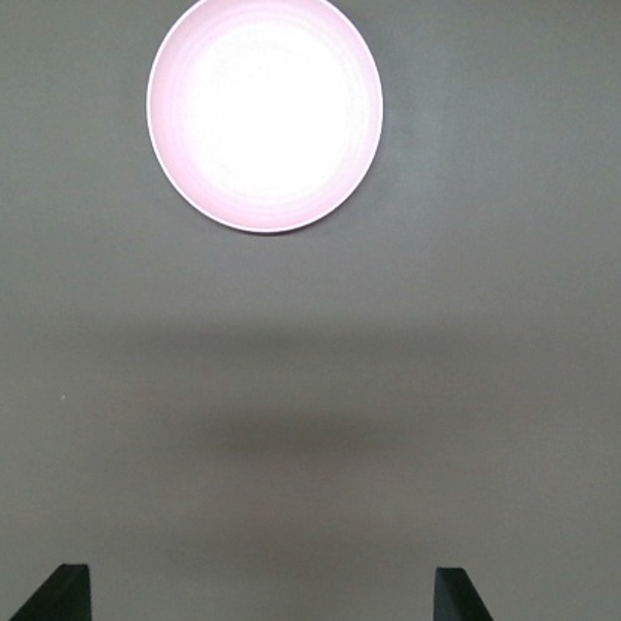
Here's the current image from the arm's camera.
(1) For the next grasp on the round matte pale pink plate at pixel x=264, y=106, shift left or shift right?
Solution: left
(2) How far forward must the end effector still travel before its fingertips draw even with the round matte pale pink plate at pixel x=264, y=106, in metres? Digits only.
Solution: 0.36
